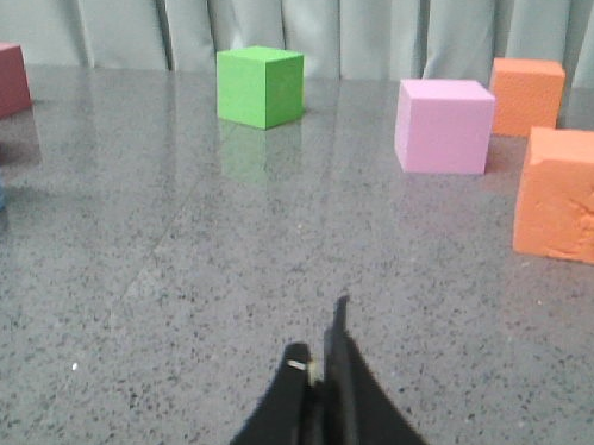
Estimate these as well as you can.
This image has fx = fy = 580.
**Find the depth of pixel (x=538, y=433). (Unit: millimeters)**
~215mm

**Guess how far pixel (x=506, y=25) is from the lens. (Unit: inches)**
~27.9in

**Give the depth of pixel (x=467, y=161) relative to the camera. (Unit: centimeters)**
~44.8cm

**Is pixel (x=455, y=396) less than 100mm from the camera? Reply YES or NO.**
NO

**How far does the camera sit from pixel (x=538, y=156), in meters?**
~0.317m

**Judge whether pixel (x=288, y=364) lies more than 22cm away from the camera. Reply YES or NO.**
NO

